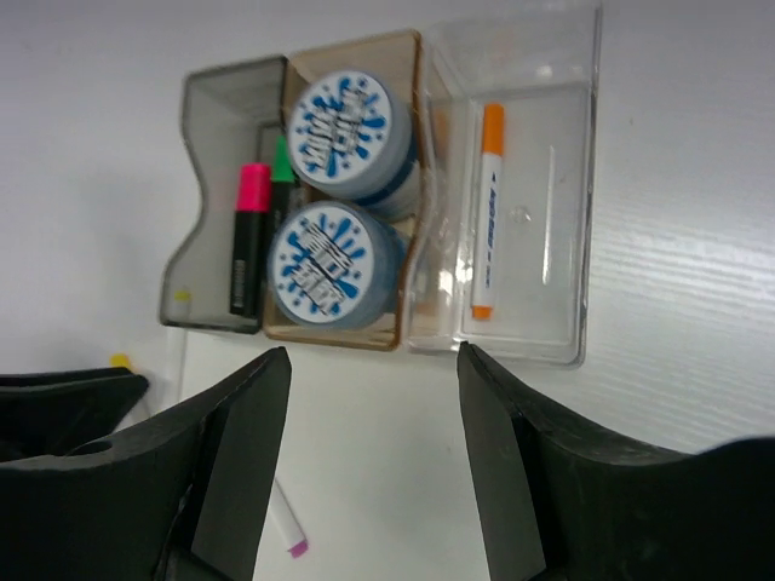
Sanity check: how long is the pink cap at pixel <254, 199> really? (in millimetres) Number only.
33
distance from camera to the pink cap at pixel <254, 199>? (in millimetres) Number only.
326
